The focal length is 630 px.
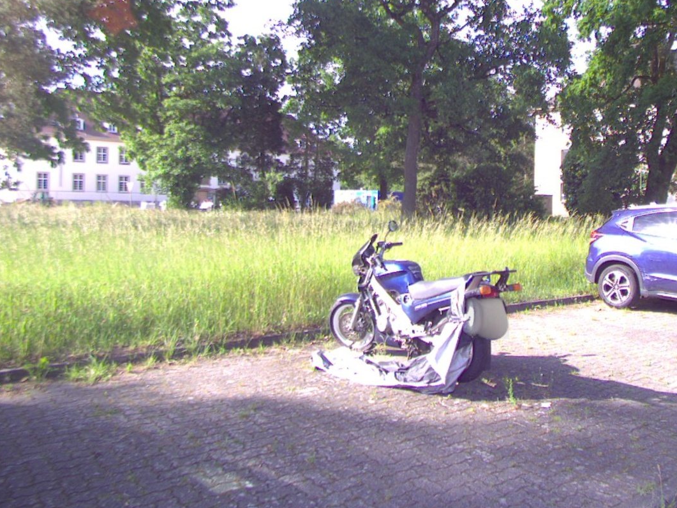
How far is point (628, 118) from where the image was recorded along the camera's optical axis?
1087 inches

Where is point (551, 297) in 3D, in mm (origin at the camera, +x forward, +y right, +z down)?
(9467, 3265, 643)

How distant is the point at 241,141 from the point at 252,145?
7.50 feet

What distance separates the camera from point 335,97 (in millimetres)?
26244

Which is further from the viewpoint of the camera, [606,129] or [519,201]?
[519,201]

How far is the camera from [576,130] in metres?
32.2

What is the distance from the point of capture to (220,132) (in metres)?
51.3

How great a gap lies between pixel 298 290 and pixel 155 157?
4227 centimetres

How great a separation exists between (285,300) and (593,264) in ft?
16.6

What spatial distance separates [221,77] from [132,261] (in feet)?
139

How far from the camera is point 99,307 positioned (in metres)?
6.57

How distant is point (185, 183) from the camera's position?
48.8 m

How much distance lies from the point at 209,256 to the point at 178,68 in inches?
1735

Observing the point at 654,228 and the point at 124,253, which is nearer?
the point at 124,253

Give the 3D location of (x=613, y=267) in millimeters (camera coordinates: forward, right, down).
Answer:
(9419, 4248, 200)

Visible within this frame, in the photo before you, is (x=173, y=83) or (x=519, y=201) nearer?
(x=519, y=201)

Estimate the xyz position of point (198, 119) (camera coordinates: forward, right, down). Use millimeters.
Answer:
(51392, -11029, -10438)

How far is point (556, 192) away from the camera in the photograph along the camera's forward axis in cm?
6571

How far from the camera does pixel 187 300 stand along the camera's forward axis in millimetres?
6977

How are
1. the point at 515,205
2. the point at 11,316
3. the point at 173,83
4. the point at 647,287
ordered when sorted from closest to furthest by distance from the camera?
1. the point at 11,316
2. the point at 647,287
3. the point at 515,205
4. the point at 173,83

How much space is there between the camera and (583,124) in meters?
33.9

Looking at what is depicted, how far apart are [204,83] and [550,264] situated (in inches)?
1642

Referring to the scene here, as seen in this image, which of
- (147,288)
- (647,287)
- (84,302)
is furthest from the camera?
(647,287)
